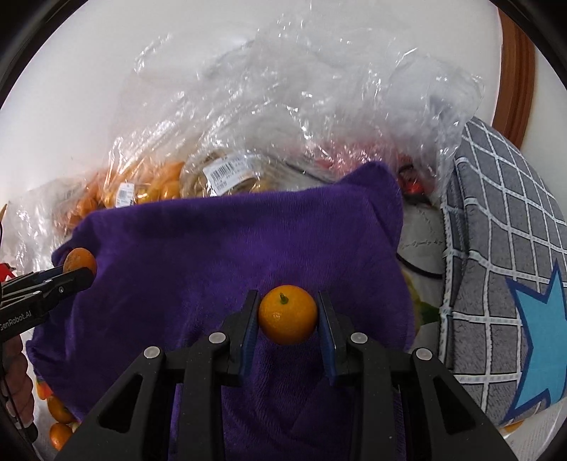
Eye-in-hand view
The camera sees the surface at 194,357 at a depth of 2.5 inches.
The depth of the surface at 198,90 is 8.1 inches.
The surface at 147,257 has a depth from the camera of 7.2 inches.
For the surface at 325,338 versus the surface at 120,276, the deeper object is the surface at 120,276.
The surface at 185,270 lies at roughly 6.7 inches from the camera.
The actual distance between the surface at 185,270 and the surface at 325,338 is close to 5.3 inches.
